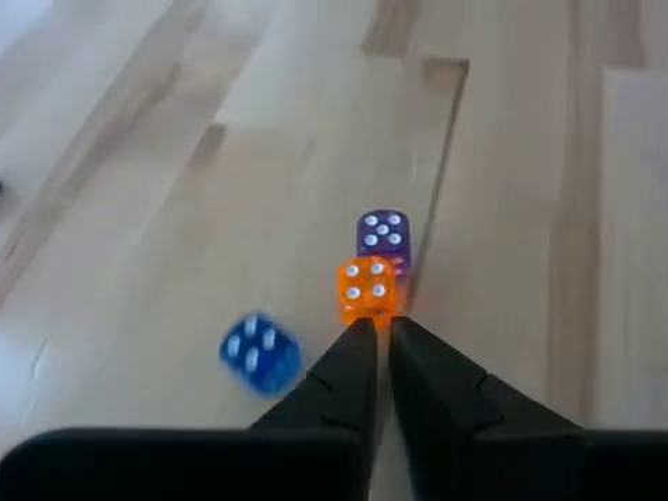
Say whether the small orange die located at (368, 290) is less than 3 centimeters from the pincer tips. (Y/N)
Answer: Y
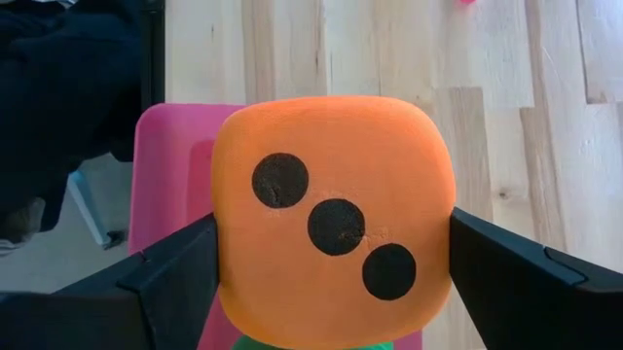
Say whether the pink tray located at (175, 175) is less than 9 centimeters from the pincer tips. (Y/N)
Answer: N
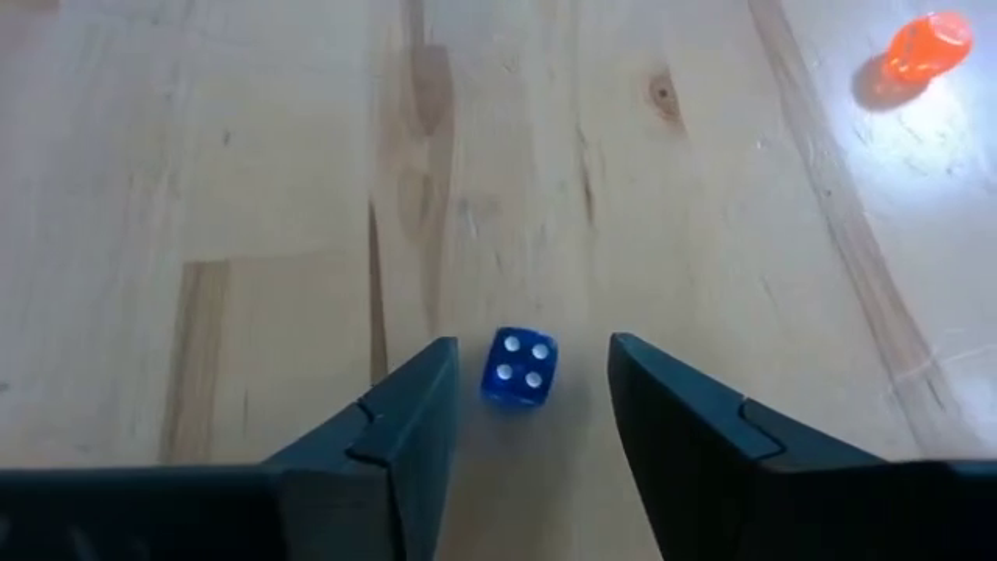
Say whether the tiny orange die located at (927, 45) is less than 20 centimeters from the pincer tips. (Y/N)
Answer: Y
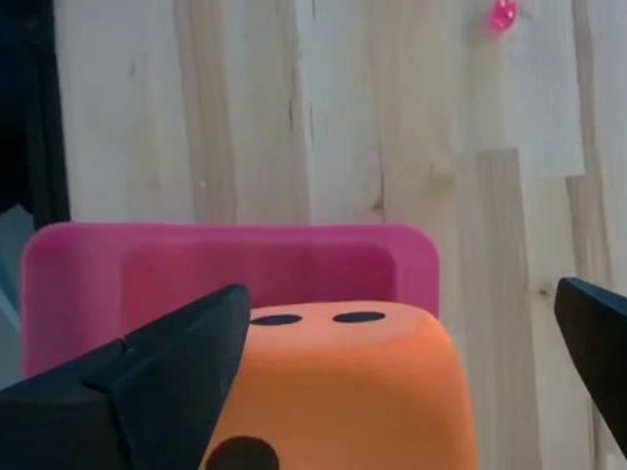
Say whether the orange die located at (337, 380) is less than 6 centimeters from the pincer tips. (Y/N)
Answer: Y
